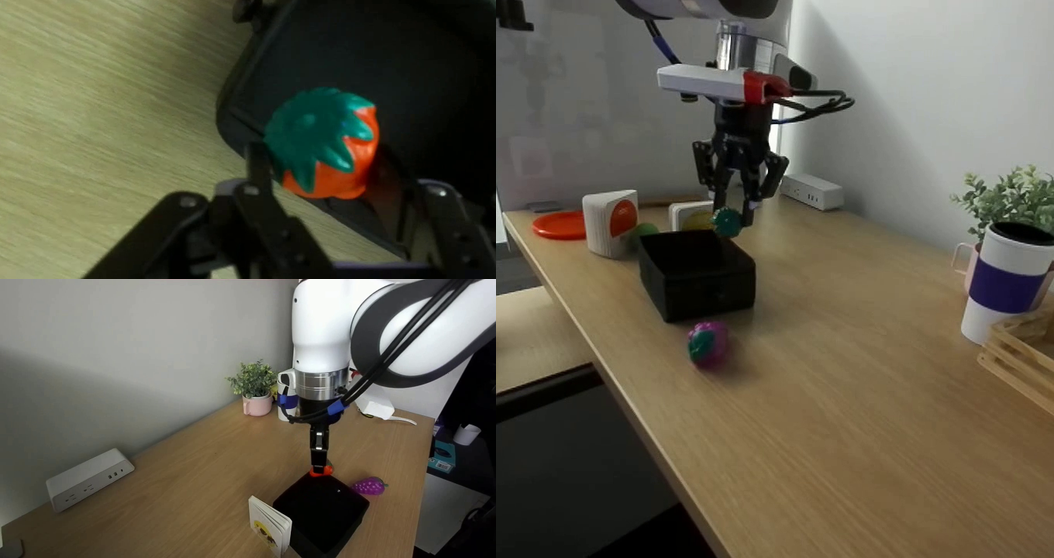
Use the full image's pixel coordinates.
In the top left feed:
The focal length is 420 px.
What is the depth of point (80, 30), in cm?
28.1
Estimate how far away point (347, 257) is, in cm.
32.3
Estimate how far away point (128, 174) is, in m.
0.304
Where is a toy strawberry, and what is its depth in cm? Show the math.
Location: (326, 141)
Opposite edges: (264, 131), (375, 153)
Span in the image = sqrt((375 - 264)^2 + (153 - 131)^2) = 113 px
Real span ≈ 4.3 cm
Distance = focal length * real span / span in the image = 420 * 4.3 / 113 = 16.0 cm
